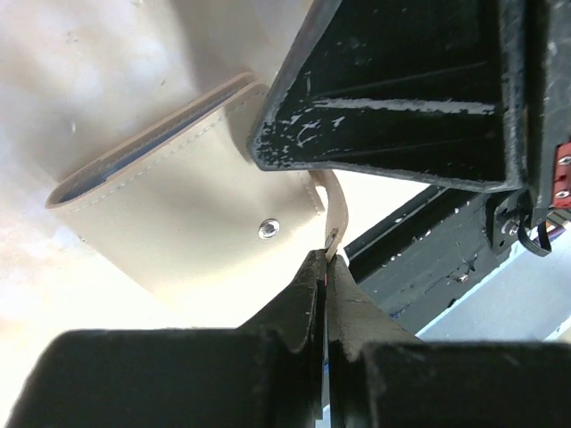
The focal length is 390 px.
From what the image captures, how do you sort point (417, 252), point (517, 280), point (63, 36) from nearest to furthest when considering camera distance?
point (63, 36)
point (417, 252)
point (517, 280)

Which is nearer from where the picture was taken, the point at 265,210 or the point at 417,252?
the point at 265,210

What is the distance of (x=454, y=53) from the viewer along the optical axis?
8.2 cm

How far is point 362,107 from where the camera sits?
9.6 centimetres

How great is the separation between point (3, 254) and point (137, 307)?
5.4 centimetres

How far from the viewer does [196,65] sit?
12.5cm

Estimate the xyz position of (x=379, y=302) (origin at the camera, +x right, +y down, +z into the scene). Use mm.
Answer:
(66, 62, 266)

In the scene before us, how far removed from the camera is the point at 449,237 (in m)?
0.261

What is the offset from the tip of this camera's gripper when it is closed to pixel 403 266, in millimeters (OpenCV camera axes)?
(65, 16, 106)

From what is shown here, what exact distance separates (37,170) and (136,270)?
43 millimetres

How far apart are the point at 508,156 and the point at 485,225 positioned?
0.222 metres

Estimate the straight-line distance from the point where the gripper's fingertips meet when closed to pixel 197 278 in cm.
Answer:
4.9

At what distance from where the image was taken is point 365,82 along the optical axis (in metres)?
0.093

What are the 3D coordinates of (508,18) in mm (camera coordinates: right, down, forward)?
(36, -32, 59)

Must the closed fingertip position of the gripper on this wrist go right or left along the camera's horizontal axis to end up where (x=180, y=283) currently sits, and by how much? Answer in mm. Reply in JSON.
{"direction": "left", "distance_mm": 55}

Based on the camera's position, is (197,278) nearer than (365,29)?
No

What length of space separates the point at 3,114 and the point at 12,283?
0.197 ft

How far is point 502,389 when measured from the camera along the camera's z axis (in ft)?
0.093

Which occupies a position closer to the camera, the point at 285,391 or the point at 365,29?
the point at 285,391

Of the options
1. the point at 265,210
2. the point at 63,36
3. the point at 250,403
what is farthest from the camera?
the point at 265,210

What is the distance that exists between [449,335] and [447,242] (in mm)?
155

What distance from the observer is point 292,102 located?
104 millimetres

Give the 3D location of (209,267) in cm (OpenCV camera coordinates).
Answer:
(-2.9, 2.0, 15.1)

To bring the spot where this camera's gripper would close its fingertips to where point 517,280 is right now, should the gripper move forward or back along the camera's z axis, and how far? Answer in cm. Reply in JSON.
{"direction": "forward", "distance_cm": 23.2}

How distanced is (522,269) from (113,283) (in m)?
0.376

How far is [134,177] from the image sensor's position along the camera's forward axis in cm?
12.0

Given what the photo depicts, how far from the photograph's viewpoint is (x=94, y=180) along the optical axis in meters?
0.124
